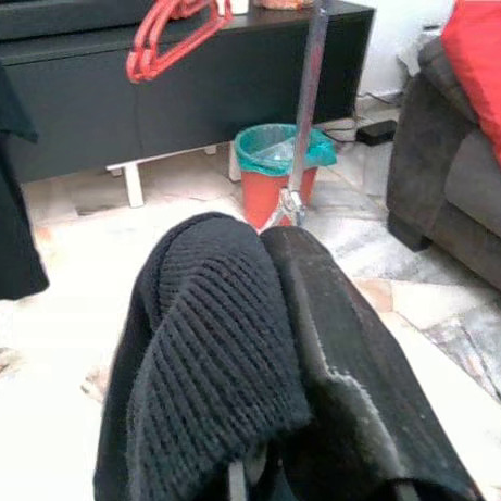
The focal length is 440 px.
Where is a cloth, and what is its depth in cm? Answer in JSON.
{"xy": [204, 380], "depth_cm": 5.8}
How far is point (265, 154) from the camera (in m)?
1.281
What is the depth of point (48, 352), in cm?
101.8
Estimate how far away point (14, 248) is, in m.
0.887
